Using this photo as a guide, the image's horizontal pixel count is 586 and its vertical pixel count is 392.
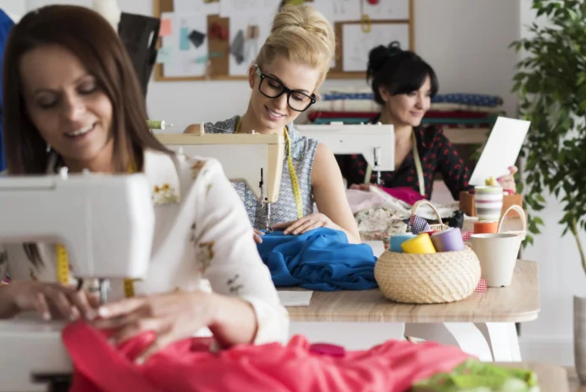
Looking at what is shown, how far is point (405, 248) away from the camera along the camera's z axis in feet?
6.64

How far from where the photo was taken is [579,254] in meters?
4.55

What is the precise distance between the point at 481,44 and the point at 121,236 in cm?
408

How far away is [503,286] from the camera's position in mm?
2253

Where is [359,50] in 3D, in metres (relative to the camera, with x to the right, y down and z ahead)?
(0.34, -0.73, 5.10)

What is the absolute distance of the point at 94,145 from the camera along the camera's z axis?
1.51 meters

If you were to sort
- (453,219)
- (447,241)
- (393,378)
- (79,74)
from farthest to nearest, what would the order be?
(453,219), (447,241), (79,74), (393,378)

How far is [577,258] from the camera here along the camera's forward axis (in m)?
4.57

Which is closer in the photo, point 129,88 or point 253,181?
point 129,88

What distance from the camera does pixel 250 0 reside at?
514 centimetres

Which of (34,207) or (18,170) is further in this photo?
(18,170)

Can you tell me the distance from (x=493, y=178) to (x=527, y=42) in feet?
6.48

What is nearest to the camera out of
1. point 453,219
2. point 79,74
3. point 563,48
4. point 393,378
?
point 393,378

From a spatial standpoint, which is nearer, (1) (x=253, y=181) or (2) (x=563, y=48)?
(1) (x=253, y=181)

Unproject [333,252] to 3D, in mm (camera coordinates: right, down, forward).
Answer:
(91, 127, 2267)

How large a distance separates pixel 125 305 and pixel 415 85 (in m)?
3.04

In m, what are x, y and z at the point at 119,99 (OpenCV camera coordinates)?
(-0.26, -0.14, 1.50)

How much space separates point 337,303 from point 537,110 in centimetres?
250

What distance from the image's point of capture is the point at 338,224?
2.77m

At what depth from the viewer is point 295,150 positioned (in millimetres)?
2894

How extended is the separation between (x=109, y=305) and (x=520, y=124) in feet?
6.30

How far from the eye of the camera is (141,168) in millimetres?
1552

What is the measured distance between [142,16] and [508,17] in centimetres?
187
